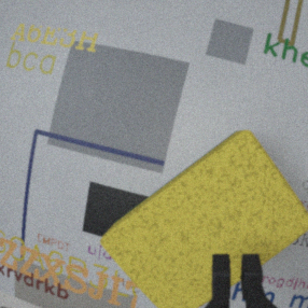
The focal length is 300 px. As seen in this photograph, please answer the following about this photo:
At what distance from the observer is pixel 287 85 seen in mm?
192

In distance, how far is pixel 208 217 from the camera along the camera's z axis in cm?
16.6

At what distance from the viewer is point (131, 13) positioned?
0.671 ft

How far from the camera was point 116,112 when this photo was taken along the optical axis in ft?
0.689

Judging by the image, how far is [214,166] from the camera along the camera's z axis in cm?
16.3

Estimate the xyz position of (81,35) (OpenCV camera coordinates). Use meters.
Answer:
(-0.057, -0.087, 0.211)

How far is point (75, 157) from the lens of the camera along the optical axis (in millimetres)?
216

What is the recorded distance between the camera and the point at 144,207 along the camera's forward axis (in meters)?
0.171

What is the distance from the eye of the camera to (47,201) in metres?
0.222

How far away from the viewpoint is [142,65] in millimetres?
206
